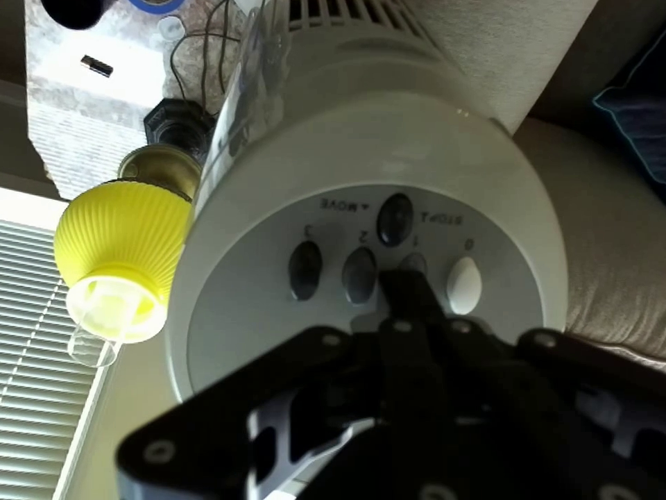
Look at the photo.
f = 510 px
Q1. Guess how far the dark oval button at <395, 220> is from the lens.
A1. 15.8cm

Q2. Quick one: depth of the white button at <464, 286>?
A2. 16.7cm

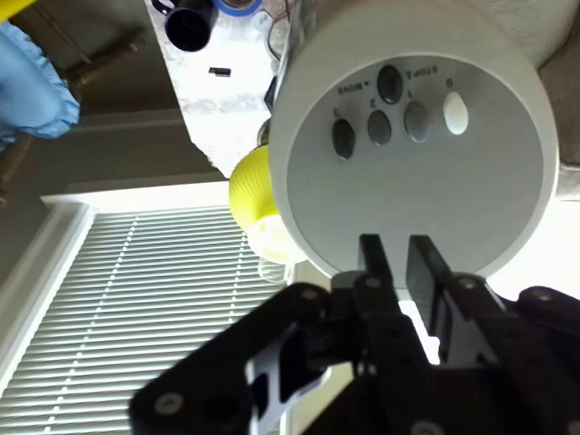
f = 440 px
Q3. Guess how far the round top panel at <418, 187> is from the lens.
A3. 22.1cm

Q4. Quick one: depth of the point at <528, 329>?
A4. 9.6cm

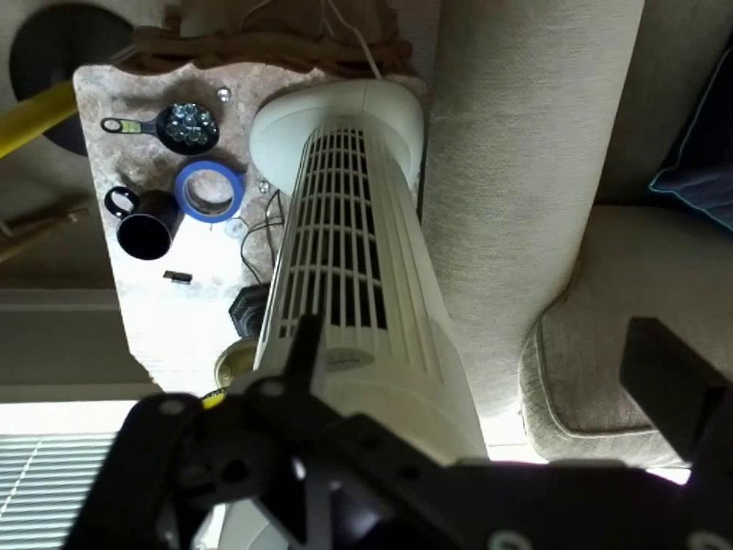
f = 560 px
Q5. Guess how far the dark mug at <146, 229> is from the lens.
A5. 89.1cm

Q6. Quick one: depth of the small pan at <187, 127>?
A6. 87.5cm

